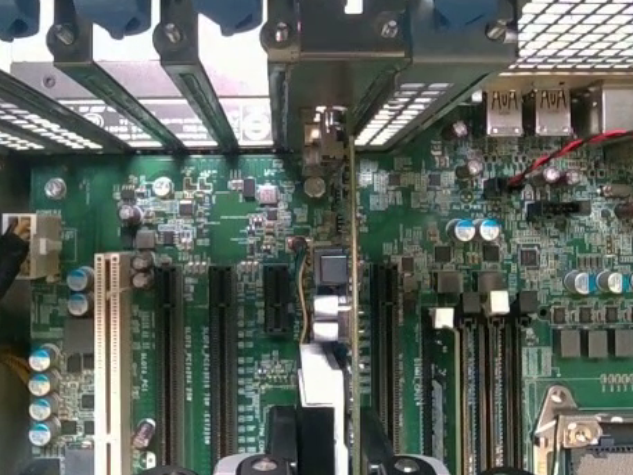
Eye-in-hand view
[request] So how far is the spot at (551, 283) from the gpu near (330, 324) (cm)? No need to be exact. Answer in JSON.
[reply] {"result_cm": 11}
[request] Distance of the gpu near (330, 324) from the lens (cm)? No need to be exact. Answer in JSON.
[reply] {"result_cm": 15}
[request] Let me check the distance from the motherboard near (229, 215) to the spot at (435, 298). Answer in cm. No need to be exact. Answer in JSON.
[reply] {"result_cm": 9}
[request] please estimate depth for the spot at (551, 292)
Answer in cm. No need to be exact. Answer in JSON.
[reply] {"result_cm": 22}
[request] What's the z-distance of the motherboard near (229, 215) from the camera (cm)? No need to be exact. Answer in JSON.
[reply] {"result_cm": 21}
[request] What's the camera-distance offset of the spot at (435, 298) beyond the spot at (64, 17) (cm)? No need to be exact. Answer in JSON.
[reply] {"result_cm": 12}
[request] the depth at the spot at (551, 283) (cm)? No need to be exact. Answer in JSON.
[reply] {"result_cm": 22}
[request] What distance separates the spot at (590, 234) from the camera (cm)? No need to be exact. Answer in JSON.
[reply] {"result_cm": 22}
